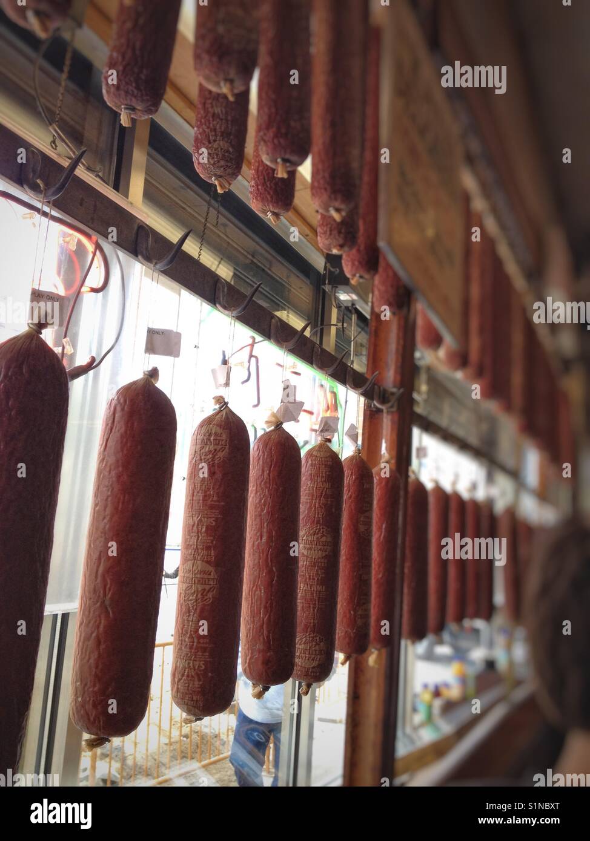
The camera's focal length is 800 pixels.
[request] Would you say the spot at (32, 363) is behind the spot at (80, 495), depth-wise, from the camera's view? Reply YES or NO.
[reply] NO.
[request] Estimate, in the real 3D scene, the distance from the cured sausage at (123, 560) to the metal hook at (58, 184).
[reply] 446 mm.
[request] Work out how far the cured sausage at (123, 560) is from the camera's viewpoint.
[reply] 951 mm.
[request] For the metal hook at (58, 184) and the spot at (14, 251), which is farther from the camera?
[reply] The spot at (14, 251).
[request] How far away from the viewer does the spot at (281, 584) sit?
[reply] 1182 mm.
